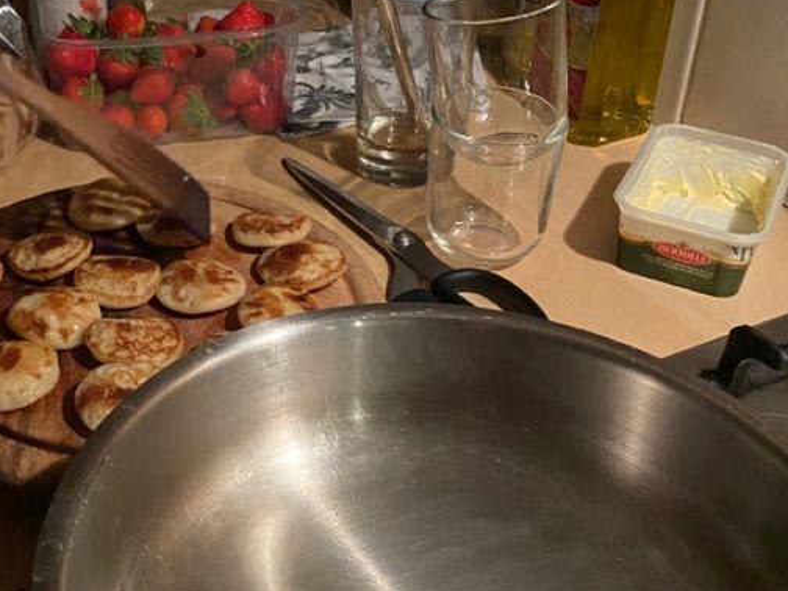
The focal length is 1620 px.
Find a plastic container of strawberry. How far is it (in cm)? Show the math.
Position in the image: (180, 52)
Endpoints: (36, 49), (296, 52)
Size in pixels = sqrt((296 - 36)**2 + (52 - 49)**2) = 260 px
Actual size ~ 16.6 cm
Depth = focal length * actual size / size in pixels = 1620 * 16.6 / 260 = 103.4 cm
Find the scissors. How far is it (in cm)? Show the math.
Position in the image: (413, 254)
Endpoints: (282, 166), (541, 316)
Size in pixels = sqrt((541 - 282)**2 + (316 - 166)**2) = 299 px
Actual size ~ 16.1 cm
Depth = focal length * actual size / size in pixels = 1620 * 16.1 / 299 = 87.2 cm
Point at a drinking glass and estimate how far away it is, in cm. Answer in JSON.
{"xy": [493, 118], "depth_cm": 93.9}
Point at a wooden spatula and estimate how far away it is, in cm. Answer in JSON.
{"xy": [46, 103], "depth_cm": 86.5}
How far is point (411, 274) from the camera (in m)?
0.878
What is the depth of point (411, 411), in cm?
77.2
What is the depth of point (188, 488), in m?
0.738
